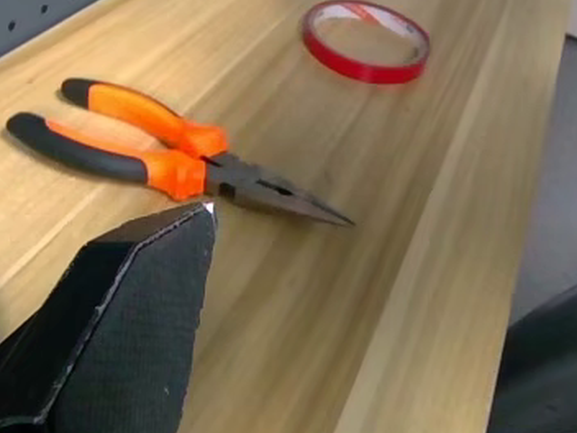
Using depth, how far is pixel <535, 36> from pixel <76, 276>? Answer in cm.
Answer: about 48 centimeters
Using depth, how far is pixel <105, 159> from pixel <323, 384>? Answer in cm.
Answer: about 14 centimeters
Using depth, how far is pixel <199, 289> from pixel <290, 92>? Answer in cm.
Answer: about 28 centimeters
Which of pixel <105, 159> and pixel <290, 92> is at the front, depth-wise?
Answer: pixel <105, 159>
